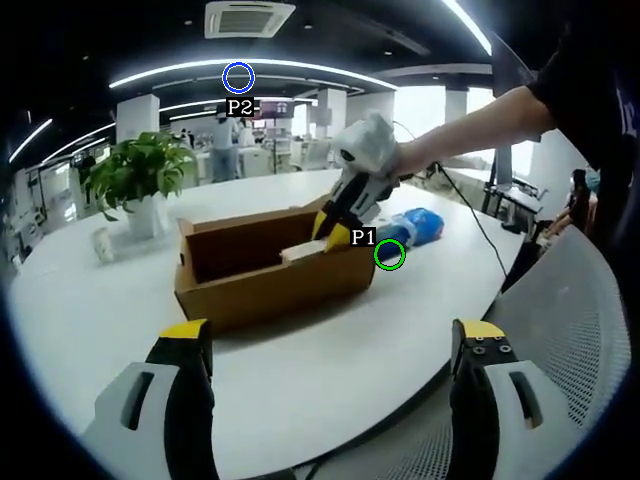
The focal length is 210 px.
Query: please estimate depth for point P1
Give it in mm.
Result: 444
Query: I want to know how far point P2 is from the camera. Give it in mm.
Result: 3880
